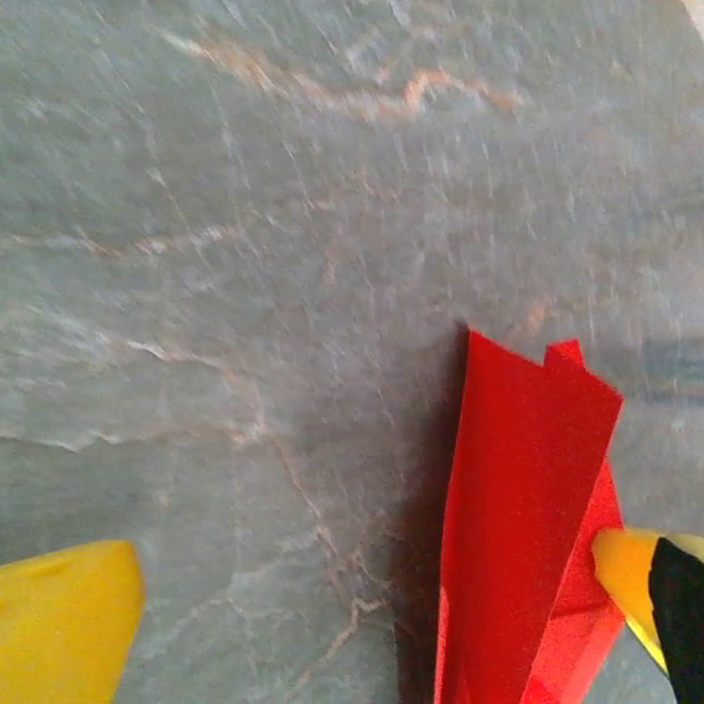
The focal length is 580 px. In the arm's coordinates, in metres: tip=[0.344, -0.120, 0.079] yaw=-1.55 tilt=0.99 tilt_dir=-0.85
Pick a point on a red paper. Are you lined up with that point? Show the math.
Red paper: at (530, 624)
Where the gripper would land if lowered vertically: (182, 523)
Offset right in the picture ≈ 0.081 m
Offset up in the picture ≈ -0.034 m
Picture right, in the arm's axes = (cos(yaw), sin(yaw)) = (cos(-1.55), sin(-1.55)) = (0.021, -1.000)
Picture up, in the arm's axes = (-sin(yaw), cos(yaw)) = (1.000, 0.021)
Move = offset right × picture right + offset up × picture up = 0.081 × (0.021, -1.000) + (-0.034) × (1.000, 0.021) = (-0.032, -0.082) m
Goal = tip + move = (0.344, -0.120) + (-0.032, -0.082) = (0.312, -0.202) m
Length of the move = √((-0.032)² + (-0.082)²) = 0.088 m
Lined up (within 0.02 m)? 0.088 ≥ 0.02, so no
